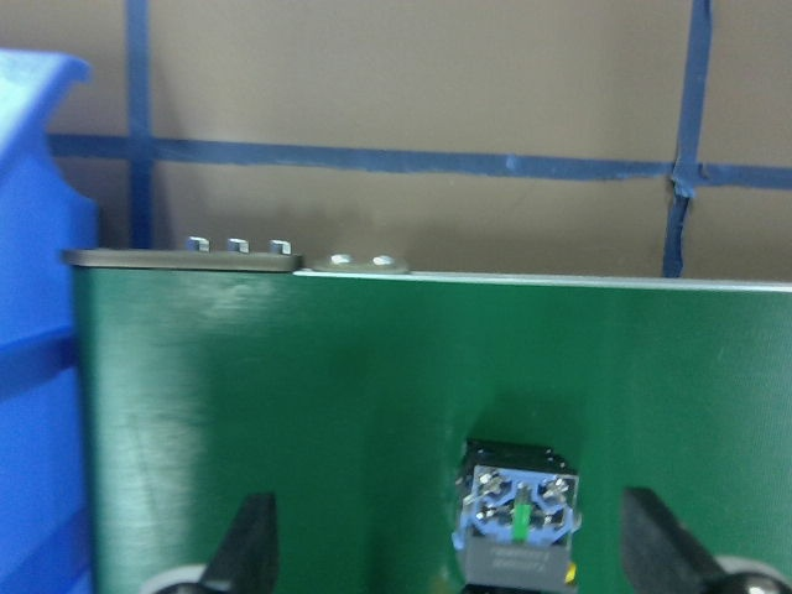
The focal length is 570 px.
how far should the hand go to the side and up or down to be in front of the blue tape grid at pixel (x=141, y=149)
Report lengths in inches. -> Move 5.1 inches to the left and 4.5 inches up to align with the blue tape grid at pixel (x=141, y=149).
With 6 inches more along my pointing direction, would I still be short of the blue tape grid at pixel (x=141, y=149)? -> Nope
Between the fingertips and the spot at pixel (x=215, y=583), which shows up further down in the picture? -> The spot at pixel (x=215, y=583) is further down in the picture.
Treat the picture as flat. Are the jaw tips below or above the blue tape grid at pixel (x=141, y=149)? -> The jaw tips appear below the blue tape grid at pixel (x=141, y=149) in the picture.
